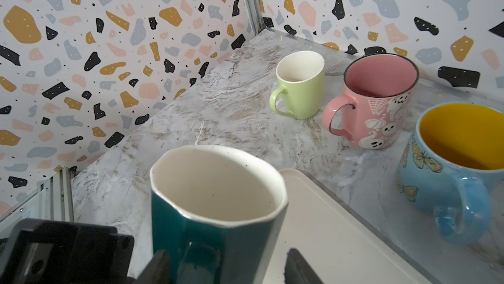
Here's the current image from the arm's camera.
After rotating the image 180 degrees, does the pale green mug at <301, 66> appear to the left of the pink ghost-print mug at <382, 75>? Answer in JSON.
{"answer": "no"}
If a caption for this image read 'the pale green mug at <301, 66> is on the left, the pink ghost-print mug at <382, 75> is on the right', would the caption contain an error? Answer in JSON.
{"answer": "no"}
